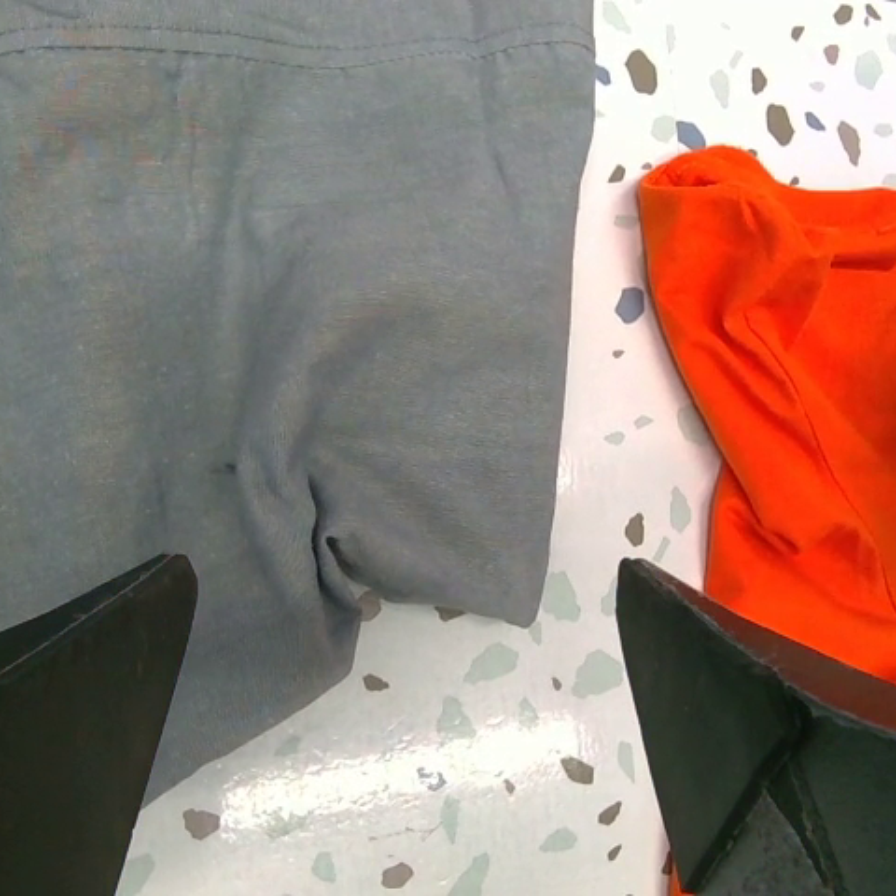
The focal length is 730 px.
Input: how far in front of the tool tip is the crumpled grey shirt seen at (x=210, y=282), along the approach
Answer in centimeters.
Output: 10.0 centimeters
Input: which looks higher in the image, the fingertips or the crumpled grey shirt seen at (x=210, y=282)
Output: the crumpled grey shirt seen at (x=210, y=282)
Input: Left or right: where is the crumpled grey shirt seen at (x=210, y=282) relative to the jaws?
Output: left
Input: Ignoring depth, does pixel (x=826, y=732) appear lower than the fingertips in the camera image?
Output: yes
